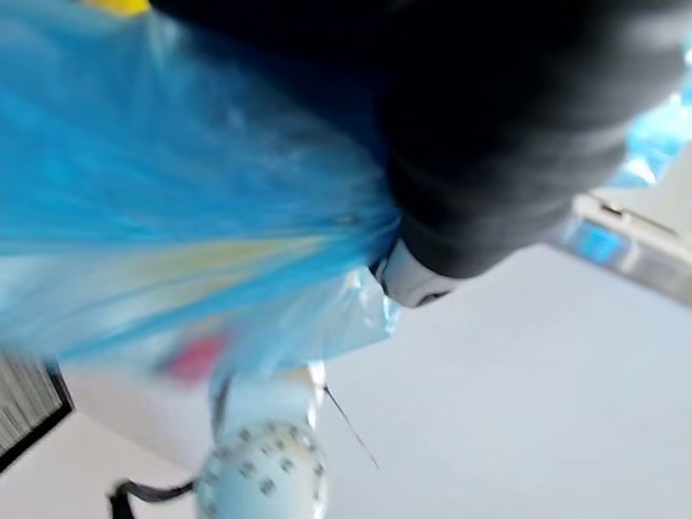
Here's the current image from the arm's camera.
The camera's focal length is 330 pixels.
Query: how about pixel (168,349), is it farther than 30 cm from the camera
Result: no
Query: Pixel (511,346) is how far from the camera?
Result: 34.2 cm
Query: How far does the camera sit from the blue bag @ (163,183)?
Result: 9.1 cm
Query: what is distance between pixel (511,346) and pixel (168,349)
Result: 32.2 cm
Query: is pixel (446,316) further away than 20 cm from cam
Result: yes
Query: How far back from the lens is pixel (583,363)?
Result: 32.7 cm
Query: Depth reading at pixel (169,433)?
Result: 69.3 cm
Query: How far is pixel (298,483) from where the picture was taken?
Result: 18.7 cm
